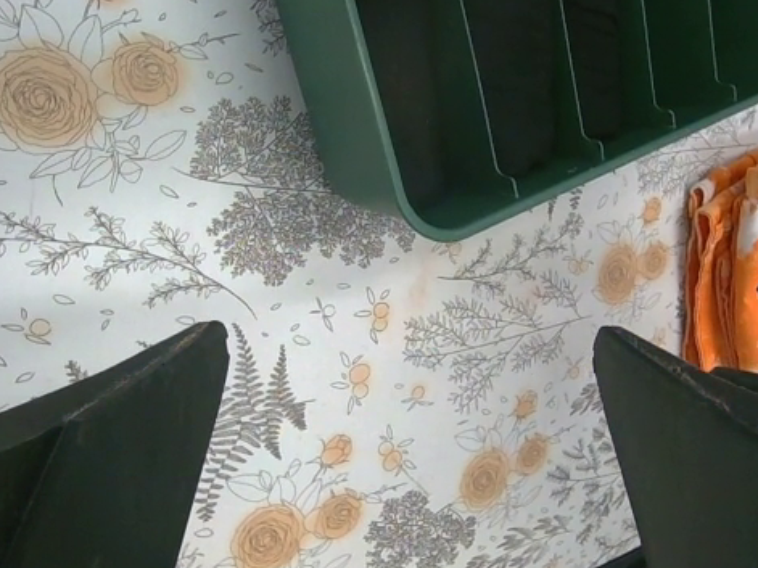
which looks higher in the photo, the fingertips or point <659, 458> the fingertips
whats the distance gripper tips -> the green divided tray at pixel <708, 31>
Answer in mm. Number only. 315
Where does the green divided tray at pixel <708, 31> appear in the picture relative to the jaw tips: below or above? above
